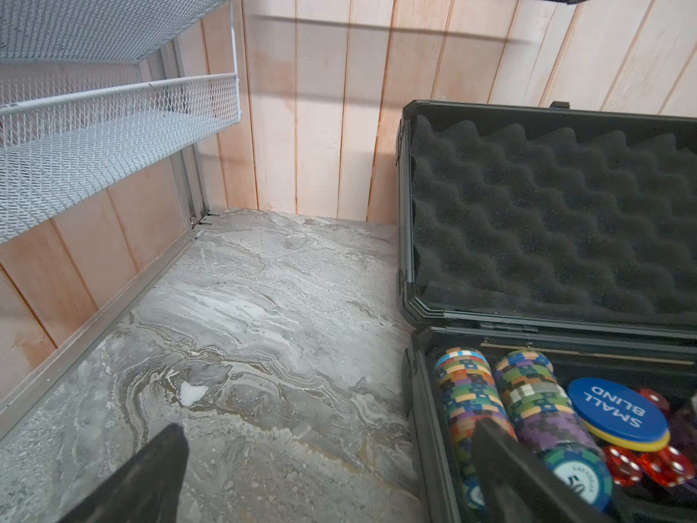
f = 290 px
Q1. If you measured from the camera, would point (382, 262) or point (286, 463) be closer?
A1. point (286, 463)

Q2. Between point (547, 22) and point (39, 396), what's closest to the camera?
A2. point (39, 396)

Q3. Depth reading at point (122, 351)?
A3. about 9.3 inches

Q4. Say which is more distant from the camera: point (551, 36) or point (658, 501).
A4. point (551, 36)

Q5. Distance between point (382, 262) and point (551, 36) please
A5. about 12.0 inches

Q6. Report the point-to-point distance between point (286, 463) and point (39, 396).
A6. about 7.5 inches

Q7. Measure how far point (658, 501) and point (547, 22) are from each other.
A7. about 16.3 inches

